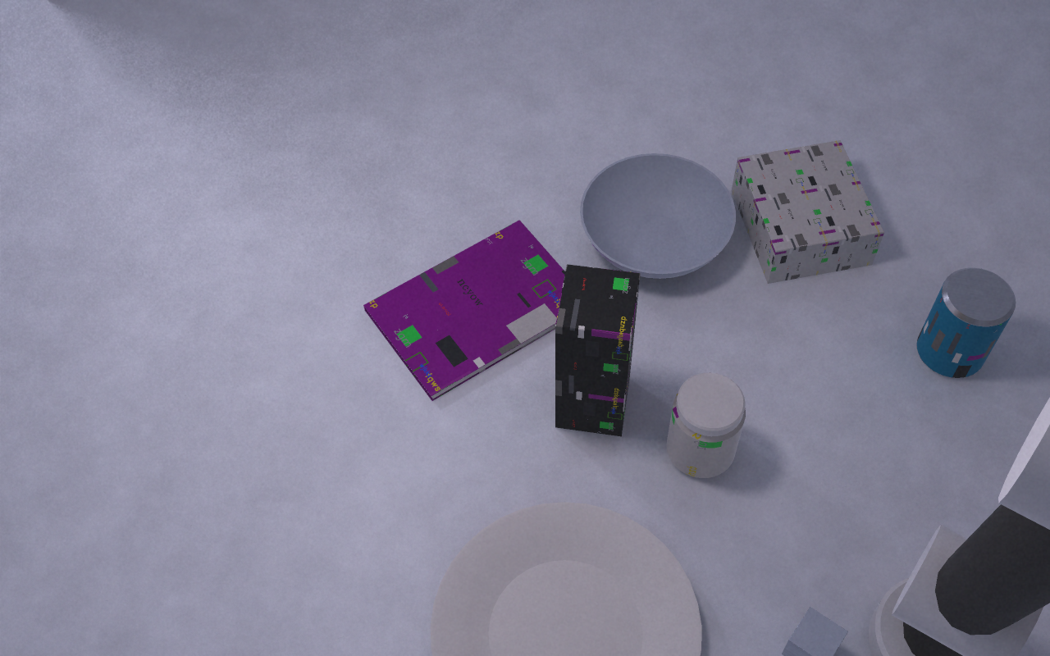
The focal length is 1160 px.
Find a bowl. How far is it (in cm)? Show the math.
Position in the image: (658, 215)
Edges: (581, 216), (735, 216)
Apparent size = 735 - 581 = 154 px
True size ≈ 17.8 cm
Depth = focal length × true size / apparent size = 1160 × 17.8 / 154 = 134.1 cm
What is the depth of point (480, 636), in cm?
111.4
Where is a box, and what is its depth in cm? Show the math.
Position in the image: (595, 348)
Edges: (555, 346), (631, 354)
Apparent size = √((631 - 555)² + (354 - 346)²) = 76 px
True size ≈ 7.3 cm
Depth = focal length × true size / apparent size = 1160 × 7.3 / 76 = 111.4 cm
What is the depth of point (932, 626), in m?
0.98
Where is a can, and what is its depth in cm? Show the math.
Position in the image: (965, 322)
Edges: (940, 374), (991, 272)
Apparent size = √((991 - 940)² + (374 - 272)²) = 114 px
True size ≈ 12.4 cm
Depth = focal length × true size / apparent size = 1160 × 12.4 / 114 = 126.2 cm
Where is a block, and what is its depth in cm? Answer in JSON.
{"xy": [814, 636], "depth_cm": 107.2}
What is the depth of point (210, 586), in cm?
115.4
